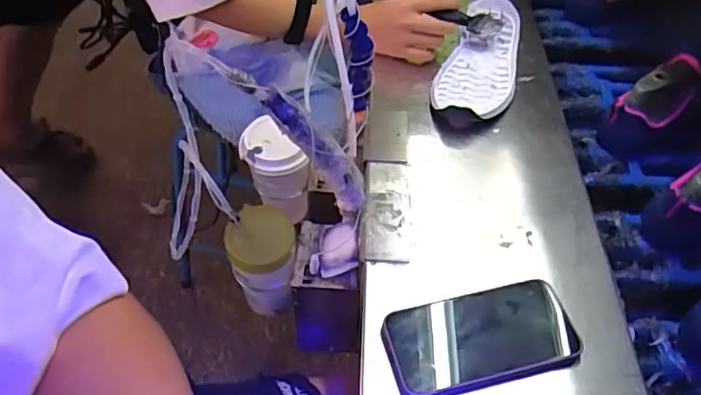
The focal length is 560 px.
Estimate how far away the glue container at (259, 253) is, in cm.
64.0
